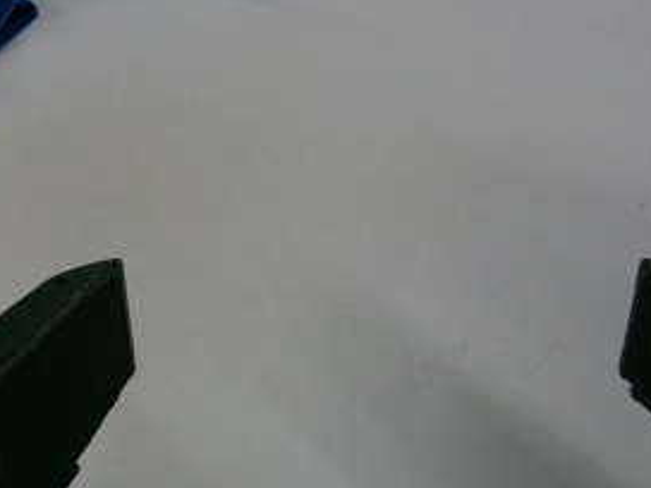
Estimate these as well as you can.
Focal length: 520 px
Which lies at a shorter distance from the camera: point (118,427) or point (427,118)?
point (118,427)
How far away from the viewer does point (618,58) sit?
22.0 centimeters
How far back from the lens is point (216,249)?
19.9 centimeters
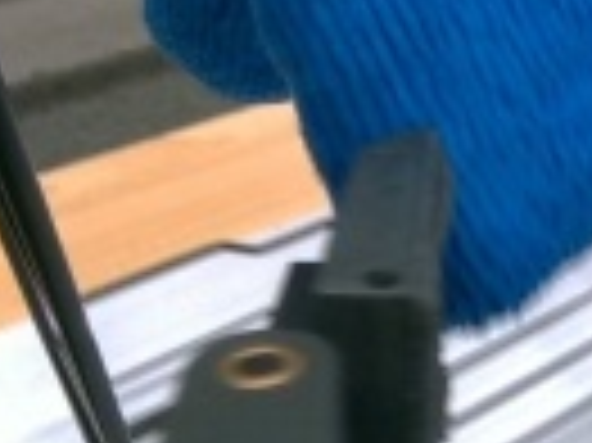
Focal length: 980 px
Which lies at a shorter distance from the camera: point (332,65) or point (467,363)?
point (332,65)
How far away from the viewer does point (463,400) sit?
36.2 centimeters
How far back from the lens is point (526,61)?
12.9 centimeters
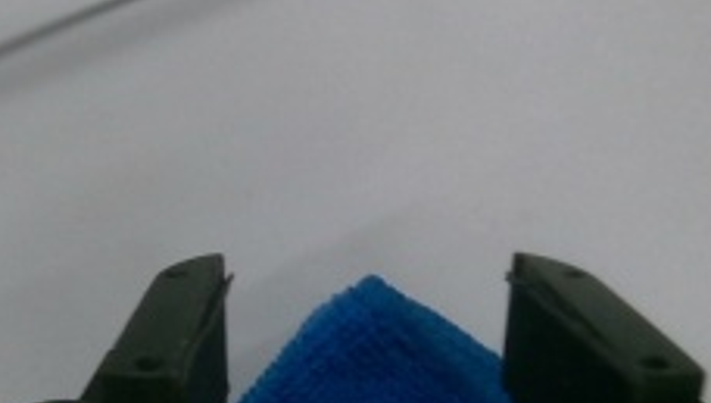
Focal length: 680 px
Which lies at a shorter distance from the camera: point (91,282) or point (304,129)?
point (91,282)
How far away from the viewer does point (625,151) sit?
17.3 centimeters
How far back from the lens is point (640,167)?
17.2 centimeters
